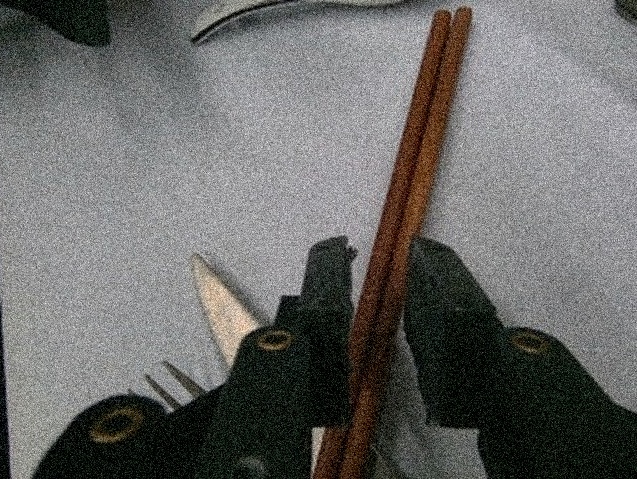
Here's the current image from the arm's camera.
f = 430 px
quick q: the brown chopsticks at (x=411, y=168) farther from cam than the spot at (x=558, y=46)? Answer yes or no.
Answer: no
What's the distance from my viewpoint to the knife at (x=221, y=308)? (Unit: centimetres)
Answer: 13.7 cm
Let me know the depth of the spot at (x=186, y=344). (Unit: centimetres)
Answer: 14.0 cm
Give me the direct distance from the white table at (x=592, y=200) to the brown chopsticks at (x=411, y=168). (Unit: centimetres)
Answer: 5.8 cm
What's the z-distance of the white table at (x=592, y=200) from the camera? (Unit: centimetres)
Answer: 13.3 cm
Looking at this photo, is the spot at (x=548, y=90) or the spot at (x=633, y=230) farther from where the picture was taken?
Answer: the spot at (x=548, y=90)
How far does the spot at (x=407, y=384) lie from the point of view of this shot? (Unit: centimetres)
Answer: 12.0 cm
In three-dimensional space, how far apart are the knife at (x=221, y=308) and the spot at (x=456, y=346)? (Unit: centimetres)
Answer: 8.6 cm
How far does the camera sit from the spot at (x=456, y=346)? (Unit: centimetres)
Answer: 6.9 cm
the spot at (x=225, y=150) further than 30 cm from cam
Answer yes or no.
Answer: no
